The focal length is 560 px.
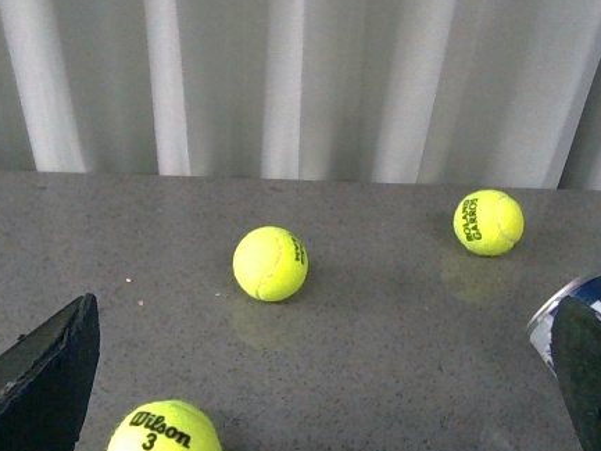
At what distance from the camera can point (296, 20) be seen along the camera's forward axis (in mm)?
589

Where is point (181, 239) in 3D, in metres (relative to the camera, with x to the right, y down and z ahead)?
(-0.127, 0.015, 0.585)

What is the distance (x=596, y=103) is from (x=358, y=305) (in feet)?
1.39

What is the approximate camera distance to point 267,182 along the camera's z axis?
2.309 feet

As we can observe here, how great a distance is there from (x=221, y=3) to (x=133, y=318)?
0.35 metres

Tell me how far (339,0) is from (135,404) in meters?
0.45

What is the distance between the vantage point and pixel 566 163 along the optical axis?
755mm

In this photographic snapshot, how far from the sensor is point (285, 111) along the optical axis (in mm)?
659

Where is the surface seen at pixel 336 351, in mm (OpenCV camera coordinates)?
(30, 106, 473)

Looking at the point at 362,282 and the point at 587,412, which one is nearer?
the point at 587,412

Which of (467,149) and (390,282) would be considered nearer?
(390,282)

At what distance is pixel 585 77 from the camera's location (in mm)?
652

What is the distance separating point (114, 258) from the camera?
548mm

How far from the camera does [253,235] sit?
1.652ft

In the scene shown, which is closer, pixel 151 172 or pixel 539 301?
pixel 539 301

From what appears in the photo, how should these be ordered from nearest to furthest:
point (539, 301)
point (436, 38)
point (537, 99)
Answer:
point (539, 301) < point (436, 38) < point (537, 99)

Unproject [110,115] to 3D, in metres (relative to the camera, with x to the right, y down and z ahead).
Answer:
(-0.242, -0.139, 0.685)

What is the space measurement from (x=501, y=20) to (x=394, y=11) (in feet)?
0.41

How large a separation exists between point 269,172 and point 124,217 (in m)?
0.20

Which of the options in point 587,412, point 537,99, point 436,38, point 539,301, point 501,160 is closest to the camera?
point 587,412

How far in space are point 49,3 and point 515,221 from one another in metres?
0.54

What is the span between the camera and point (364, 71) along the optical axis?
66.0cm

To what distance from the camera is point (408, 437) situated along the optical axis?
1.345 feet
